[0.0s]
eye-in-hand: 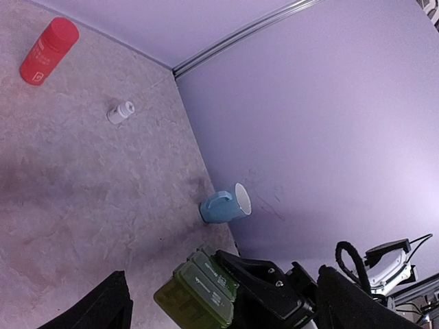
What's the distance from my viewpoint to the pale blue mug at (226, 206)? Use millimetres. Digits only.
557
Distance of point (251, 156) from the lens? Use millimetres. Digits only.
766
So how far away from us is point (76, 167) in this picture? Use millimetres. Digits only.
327
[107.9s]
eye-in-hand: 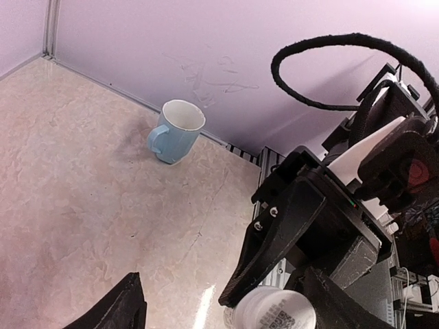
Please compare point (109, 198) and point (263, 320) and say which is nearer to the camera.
point (263, 320)
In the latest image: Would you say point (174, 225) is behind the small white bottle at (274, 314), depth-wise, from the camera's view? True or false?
true
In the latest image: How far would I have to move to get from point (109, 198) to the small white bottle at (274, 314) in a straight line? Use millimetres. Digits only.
374
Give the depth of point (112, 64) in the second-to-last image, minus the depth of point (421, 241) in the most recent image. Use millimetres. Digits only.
-1707
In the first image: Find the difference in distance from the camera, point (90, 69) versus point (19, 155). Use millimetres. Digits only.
187
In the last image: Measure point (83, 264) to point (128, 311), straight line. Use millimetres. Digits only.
293
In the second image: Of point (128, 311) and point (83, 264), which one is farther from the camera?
point (83, 264)
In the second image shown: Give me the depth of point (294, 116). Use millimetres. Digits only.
588
